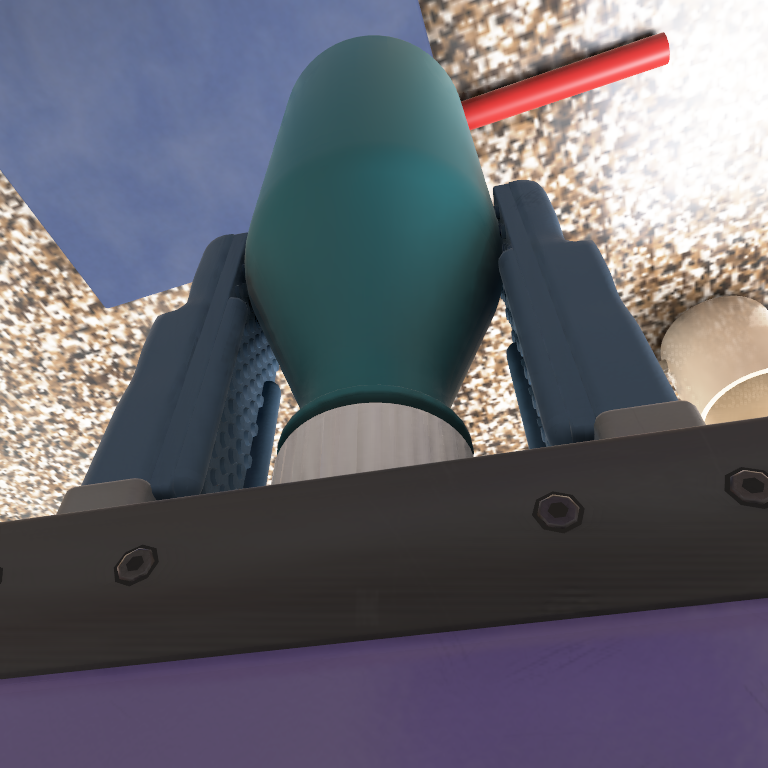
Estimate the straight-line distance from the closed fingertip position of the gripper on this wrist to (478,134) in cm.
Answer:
30.5

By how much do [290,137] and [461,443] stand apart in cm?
8.8

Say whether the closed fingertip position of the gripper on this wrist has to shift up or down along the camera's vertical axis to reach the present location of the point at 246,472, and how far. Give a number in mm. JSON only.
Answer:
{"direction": "down", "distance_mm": 45}

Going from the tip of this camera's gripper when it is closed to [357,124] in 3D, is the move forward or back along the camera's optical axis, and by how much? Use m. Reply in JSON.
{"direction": "back", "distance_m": 0.022}

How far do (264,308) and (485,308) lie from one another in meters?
0.04

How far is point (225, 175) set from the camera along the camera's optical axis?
397 mm

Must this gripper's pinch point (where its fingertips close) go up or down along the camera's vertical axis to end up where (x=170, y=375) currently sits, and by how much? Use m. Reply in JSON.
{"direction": "down", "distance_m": 0.027}

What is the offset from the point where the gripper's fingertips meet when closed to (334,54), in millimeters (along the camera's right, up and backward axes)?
(-13, 61, -24)

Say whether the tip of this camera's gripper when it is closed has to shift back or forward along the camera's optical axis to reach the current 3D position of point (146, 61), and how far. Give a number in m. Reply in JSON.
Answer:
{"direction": "forward", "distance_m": 0.202}

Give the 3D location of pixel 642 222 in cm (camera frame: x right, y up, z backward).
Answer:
(18.5, 11.6, -45.8)

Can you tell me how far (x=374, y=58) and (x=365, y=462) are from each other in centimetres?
12.7

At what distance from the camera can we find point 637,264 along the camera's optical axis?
480 mm

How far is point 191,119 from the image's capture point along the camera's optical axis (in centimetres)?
37.4

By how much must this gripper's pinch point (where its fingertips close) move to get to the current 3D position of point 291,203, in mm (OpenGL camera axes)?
(-16, 5, 32)

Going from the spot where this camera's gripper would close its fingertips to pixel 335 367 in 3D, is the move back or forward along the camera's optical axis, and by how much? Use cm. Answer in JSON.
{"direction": "back", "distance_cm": 5.2}

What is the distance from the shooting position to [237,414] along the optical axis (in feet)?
0.39

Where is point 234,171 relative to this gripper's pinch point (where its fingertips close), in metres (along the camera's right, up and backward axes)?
(-0.091, 0.102, -0.245)

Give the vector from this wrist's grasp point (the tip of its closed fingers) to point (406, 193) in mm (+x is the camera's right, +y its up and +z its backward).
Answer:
(5, 5, 36)

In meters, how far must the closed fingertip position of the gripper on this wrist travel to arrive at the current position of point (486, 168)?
0.31

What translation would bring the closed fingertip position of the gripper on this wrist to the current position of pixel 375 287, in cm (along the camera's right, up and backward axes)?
(0.0, -1.3, 4.7)
